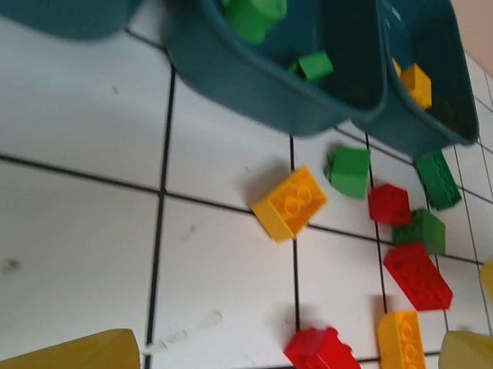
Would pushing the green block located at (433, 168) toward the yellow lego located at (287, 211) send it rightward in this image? No.
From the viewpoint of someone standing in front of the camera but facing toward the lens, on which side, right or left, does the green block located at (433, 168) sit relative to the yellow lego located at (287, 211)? Left.
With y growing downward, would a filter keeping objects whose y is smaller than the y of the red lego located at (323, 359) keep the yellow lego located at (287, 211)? Yes.
